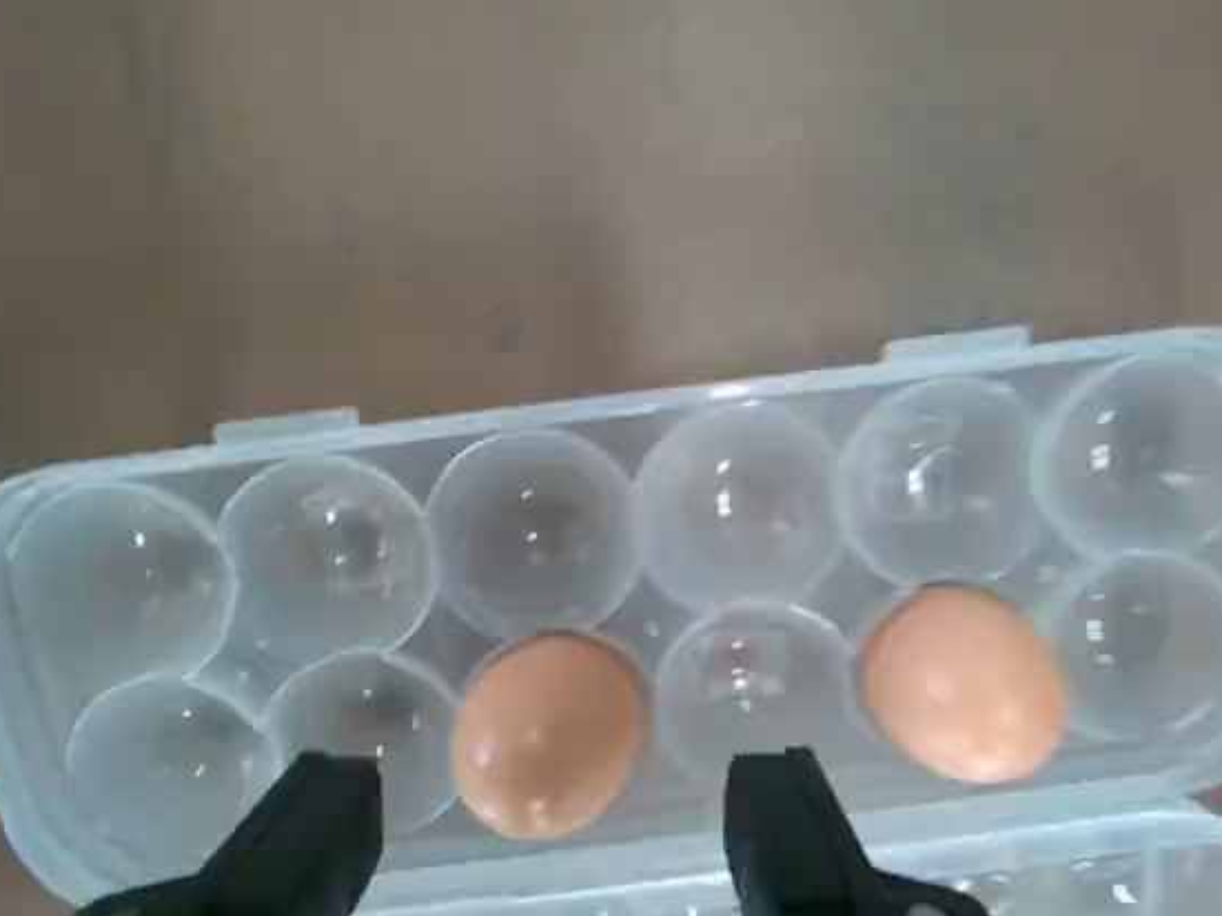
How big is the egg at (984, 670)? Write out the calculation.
Real size ≈ 4.1 cm
Endpoints: (903, 752), (1030, 625)
Size in the image = √((1030 - 903)² + (752 - 625)²) = 180 px
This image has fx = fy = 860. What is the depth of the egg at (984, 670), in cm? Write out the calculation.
Distance from the camera = focal length · real size / size in the image = 860 · 4.1 / 180 = 19.6 cm
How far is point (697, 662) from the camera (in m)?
0.213
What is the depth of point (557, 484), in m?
0.201
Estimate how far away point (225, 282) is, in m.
0.207
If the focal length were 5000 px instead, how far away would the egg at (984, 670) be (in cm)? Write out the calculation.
Distance from the camera = focal length · real size / size in the image = 5000 · 4.1 / 180 = 113.9 cm
